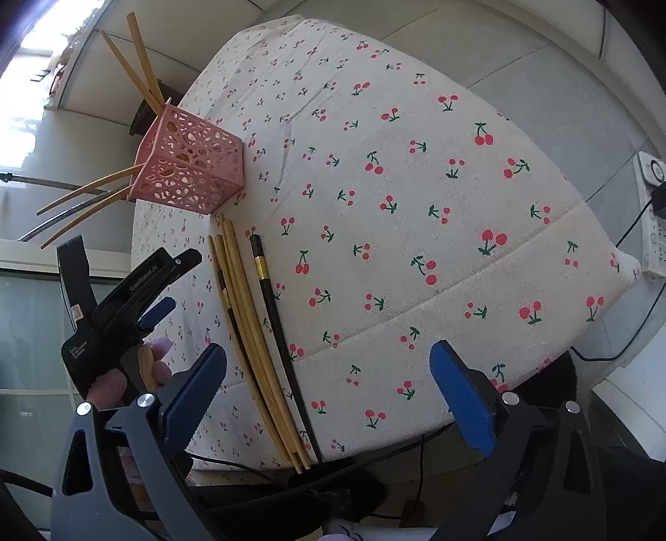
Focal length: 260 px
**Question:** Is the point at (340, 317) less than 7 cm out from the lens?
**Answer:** No.

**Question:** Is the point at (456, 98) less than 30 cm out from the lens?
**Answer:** Yes.

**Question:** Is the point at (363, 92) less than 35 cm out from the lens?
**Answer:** Yes.

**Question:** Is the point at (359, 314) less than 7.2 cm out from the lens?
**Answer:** No.

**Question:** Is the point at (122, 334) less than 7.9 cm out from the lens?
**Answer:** No.

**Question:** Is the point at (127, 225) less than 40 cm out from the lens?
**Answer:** No.

